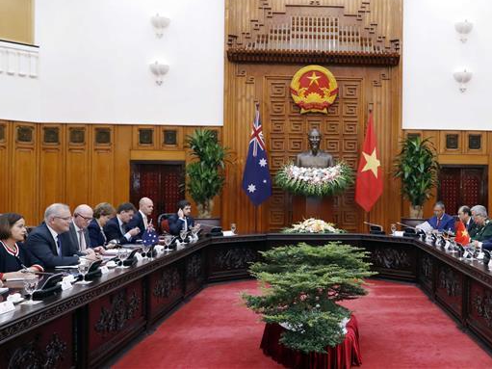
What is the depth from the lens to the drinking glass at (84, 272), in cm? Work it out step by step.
Edges: (86, 259), (83, 284)
Real span parallel to the image plane ~ 18.5 cm
Apparent span = sqrt((86 - 83)**2 + (284 - 259)**2) = 25 px
Focal length ~ 520 px
Distance from the camera = focal length * real span / apparent span = 520 * 18.5 / 25 = 384.8 cm
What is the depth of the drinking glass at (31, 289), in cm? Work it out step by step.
Edges: (31, 274), (31, 305)
Real span parallel to the image plane ~ 17.9 cm
Apparent span = 305 - 274 = 31 px
Distance from the camera = focal length * real span / apparent span = 520 * 17.9 / 31 = 300.3 cm
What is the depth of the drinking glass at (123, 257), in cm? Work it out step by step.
Edges: (124, 248), (120, 268)
Real span parallel to the image plane ~ 17.3 cm
Apparent span = sqrt((124 - 120)**2 + (268 - 248)**2) = 20 px
Distance from the camera = focal length * real span / apparent span = 520 * 17.3 / 20 = 449.8 cm
